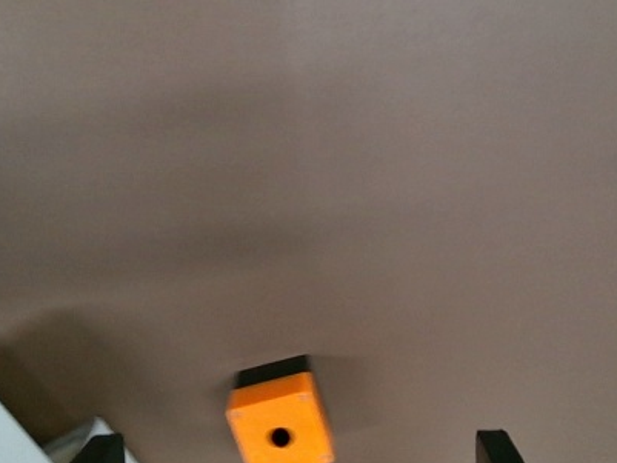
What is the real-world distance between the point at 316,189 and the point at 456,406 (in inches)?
10.30

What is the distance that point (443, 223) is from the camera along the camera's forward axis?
0.525 metres

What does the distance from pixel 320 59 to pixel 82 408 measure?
1.311ft

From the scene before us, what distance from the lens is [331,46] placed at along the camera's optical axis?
1.569 ft

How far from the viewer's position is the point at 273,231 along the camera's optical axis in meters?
0.529

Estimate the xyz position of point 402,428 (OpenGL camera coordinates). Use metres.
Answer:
(0.094, -0.197, -0.594)

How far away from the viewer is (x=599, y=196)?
20.27 inches

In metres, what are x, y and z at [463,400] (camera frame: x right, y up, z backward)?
(0.154, -0.168, -0.583)

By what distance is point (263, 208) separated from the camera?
0.523 metres

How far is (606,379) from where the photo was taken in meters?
0.574

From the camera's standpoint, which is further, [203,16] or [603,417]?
[603,417]

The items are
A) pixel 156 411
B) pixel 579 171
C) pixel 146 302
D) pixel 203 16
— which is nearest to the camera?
pixel 203 16

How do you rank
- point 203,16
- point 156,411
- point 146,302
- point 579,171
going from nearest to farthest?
point 203,16 → point 579,171 → point 146,302 → point 156,411

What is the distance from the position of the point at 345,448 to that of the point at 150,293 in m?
0.249

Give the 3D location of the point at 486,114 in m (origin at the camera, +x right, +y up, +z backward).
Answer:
(0.151, 0.099, -0.494)

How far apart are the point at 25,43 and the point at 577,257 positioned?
506 mm

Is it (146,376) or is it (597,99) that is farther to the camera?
(146,376)

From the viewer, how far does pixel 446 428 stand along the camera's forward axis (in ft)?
1.947

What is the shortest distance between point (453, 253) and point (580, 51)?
0.659 feet

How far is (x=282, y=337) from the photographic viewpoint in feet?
1.844

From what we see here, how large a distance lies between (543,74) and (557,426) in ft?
1.155

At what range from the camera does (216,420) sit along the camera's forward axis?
590 mm

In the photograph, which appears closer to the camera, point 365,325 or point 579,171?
point 579,171
